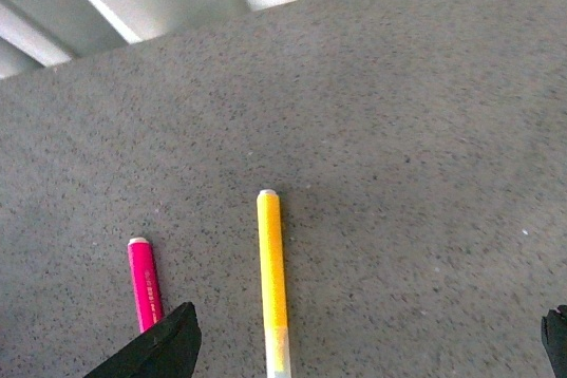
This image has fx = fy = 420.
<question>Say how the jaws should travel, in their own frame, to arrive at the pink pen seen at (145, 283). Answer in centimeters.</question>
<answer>Left by 14.4 centimeters, down by 12.3 centimeters, forward by 16.8 centimeters</answer>
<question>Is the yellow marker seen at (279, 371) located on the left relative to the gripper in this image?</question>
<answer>Yes</answer>
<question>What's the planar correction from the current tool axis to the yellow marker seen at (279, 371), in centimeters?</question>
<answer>Left by 4.1 centimeters, down by 14.7 centimeters</answer>
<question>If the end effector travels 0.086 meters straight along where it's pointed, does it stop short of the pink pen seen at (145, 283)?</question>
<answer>Yes</answer>
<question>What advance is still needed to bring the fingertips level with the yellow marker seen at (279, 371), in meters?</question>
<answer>About 0.109 meters</answer>
